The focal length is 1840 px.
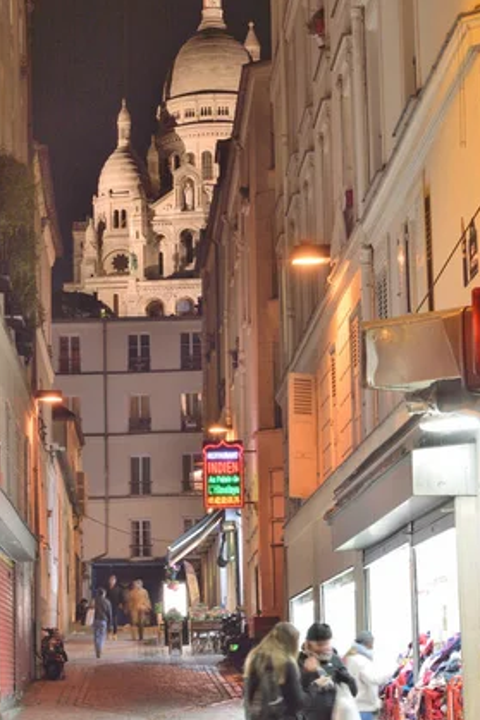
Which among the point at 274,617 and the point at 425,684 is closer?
the point at 425,684

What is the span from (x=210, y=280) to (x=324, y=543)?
4294cm

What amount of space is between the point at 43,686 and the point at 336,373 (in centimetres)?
1442

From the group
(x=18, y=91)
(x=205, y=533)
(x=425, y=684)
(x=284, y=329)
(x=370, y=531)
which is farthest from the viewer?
(x=205, y=533)

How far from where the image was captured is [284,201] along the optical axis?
3342 cm

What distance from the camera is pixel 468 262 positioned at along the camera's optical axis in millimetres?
14700

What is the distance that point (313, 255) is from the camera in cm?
2382

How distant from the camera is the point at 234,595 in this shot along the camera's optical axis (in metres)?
58.4

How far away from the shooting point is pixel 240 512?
53.3 m

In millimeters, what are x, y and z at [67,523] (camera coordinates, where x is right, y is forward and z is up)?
(-6641, 70960, -6310)

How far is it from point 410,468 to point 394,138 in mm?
4126

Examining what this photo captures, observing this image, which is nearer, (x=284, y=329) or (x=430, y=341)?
(x=430, y=341)

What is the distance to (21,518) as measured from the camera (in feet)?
114

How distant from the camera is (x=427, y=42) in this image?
16592mm

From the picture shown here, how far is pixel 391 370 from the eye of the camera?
1154cm

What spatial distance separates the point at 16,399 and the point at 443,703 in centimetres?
2070

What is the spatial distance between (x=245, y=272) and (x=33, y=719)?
67.3 feet

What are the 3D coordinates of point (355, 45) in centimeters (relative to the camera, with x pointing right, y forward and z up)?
(136, 2181, 372)

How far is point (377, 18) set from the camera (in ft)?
67.8

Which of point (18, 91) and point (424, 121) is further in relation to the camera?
point (18, 91)

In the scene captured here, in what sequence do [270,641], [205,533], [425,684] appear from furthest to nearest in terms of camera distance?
[205,533], [425,684], [270,641]

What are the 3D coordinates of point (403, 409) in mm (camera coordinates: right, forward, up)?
(1552, 17529, -474)

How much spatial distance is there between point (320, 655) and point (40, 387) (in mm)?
30996
